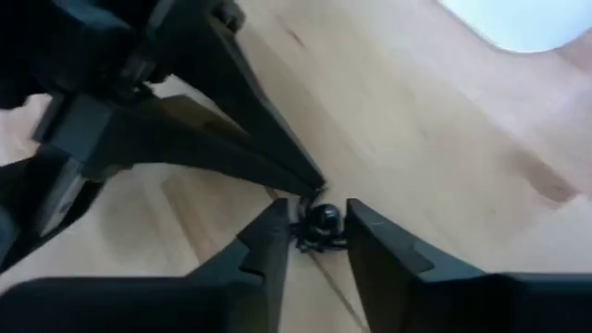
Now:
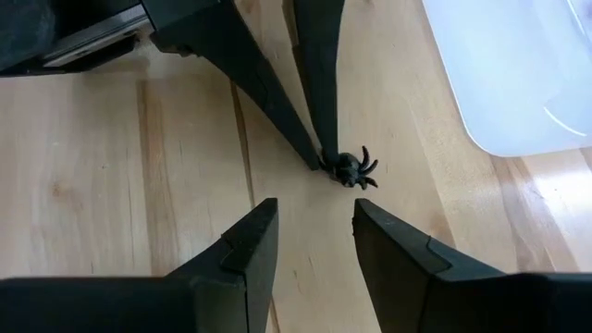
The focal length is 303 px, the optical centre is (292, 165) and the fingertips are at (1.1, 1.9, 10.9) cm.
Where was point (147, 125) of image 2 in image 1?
[185, 220]
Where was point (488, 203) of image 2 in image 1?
[583, 102]
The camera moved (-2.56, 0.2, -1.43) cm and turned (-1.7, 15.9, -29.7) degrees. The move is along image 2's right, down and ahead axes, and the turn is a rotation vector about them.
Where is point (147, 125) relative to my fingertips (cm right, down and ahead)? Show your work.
Same point in image 1: (185, 220)
Lens distortion: small
Without the rotation = (185, 220) rotated by (1.7, -15.9, 29.7) degrees = (67, 126)
Parallax in x = 67 - 147 = -80 px
Pixels from centre = 67 - 292 = -225 px
Depth = (focal length · move right - pixels from centre · move ahead) / parallax = (303 · (-2.56) - (-225) · (-1.43)) / (-80) = (-775.68 - 321.75) / (-80) = -1097.43 / (-80) = 13.7 cm
Right of the camera = (x - centre x) · depth / focal length = (147 - 292) · 13.7 / 303 = -6.6 cm
Down from the camera = (y - centre y) · depth / focal length = (125 - 165) · 13.7 / 303 = -1.8 cm
Offset = (right, down, depth) - fingertips = (-6.6, -1.8, 13.7) - (1.1, 1.9, 10.9) = (-7.7, -3.7, 2.8) cm
Between the fingers? no
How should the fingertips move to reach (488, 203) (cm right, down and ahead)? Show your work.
Same point in image 1: (583, 102)
Lens distortion: small
Without the rotation = (583, 102) rotated by (1.7, -15.9, 29.7) degrees = (452, 211)
Parallax in x = 452 - 488 = -36 px
Pixels from centre = 452 - 292 = 160 px
Depth = (focal length · move right - pixels from centre · move ahead) / parallax = (303 · (-2.56) - 160 · (-1.43)) / (-36) = (-775.68 - (-228.8)) / (-36) = -546.88 / (-36) = 15.2 cm
Right of the camera ≈ 10.0 cm
Down from the camera ≈ 1.9 cm
Offset = (right, down, depth) - fingertips = (10.0, 1.9, 15.2) - (1.1, 1.9, 10.9) = (8.9, 0.0, 4.3) cm
Between the fingers? no
